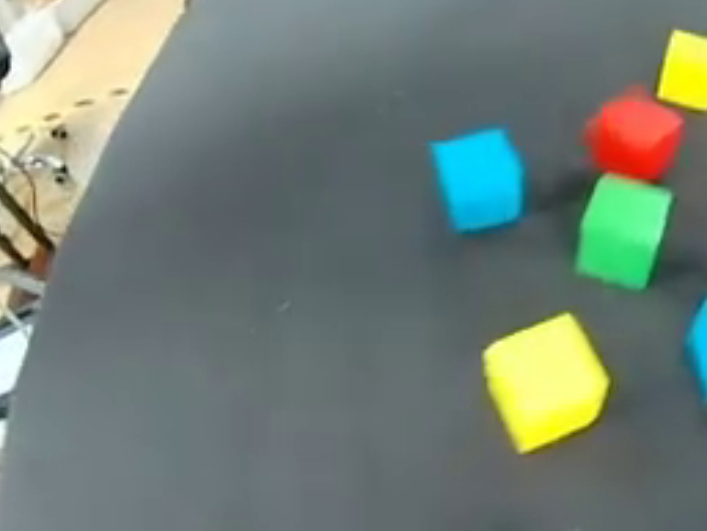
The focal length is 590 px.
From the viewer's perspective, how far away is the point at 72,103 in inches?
83.83

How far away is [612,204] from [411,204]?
9.5cm

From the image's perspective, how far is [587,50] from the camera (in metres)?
0.321

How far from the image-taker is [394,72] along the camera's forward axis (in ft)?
1.116

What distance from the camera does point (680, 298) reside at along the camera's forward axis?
210 mm

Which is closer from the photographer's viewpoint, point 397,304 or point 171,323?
point 397,304

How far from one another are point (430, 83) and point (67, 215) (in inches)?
63.27

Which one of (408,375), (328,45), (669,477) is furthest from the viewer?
(328,45)

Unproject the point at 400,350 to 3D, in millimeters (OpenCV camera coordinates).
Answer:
(18, 34, 227)

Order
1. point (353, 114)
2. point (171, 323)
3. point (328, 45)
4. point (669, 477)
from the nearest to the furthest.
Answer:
1. point (669, 477)
2. point (171, 323)
3. point (353, 114)
4. point (328, 45)

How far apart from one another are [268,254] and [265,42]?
0.669ft

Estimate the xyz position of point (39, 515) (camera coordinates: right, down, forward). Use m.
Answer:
(-0.157, 0.103, 0.229)

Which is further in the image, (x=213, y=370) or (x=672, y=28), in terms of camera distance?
(x=672, y=28)

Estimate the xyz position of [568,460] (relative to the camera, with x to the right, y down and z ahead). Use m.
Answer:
(0.074, 0.068, 0.184)

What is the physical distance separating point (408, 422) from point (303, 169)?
0.501ft

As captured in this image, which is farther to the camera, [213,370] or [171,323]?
[171,323]

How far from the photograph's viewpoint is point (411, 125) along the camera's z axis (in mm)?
307

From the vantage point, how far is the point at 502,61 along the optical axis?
327 mm

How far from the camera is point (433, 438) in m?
0.202

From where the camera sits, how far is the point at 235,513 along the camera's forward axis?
8.10 inches

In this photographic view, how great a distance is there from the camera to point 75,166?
1791 millimetres

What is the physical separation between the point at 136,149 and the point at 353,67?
148 mm

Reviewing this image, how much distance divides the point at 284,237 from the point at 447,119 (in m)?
0.105
